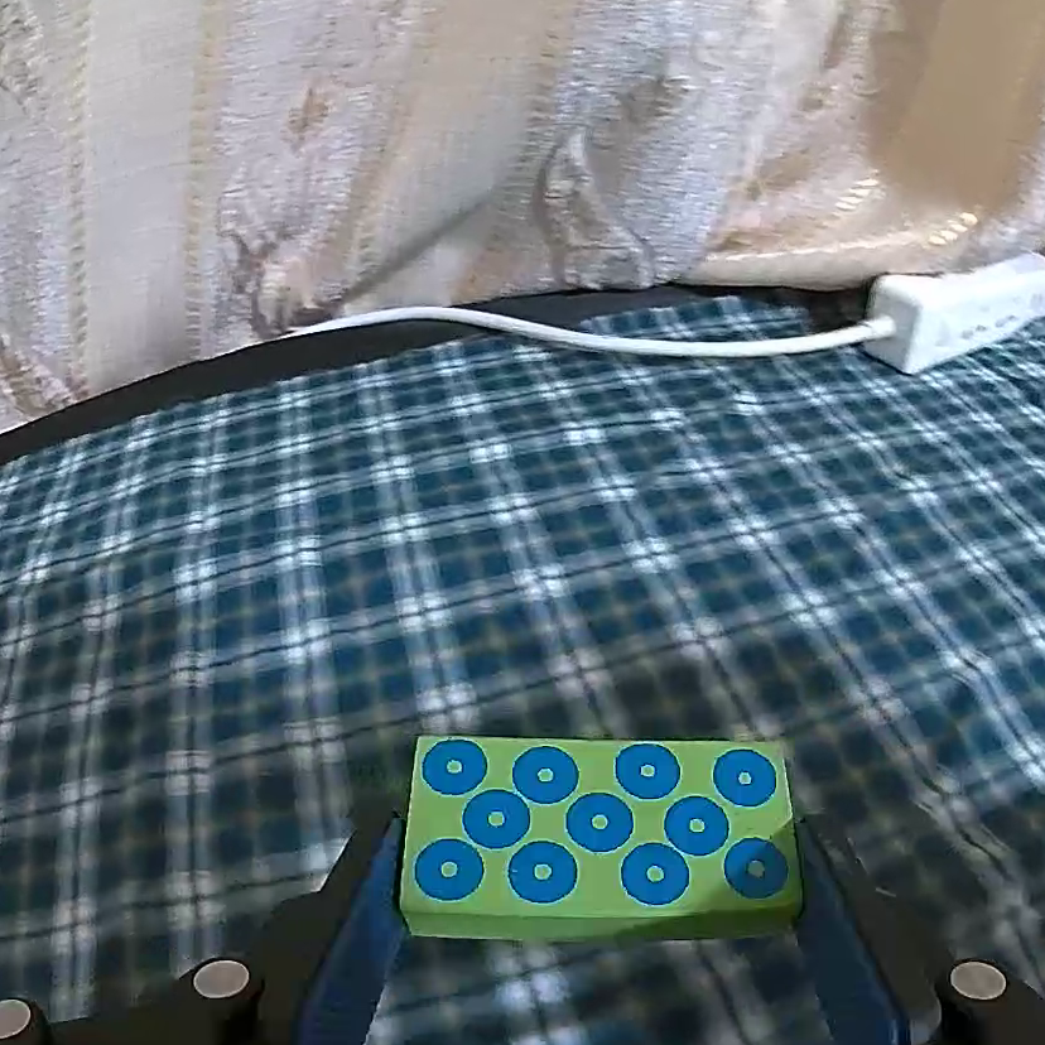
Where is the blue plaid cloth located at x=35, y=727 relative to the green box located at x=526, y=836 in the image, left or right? Left.
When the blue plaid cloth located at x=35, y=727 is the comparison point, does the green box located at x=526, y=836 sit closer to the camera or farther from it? Closer.
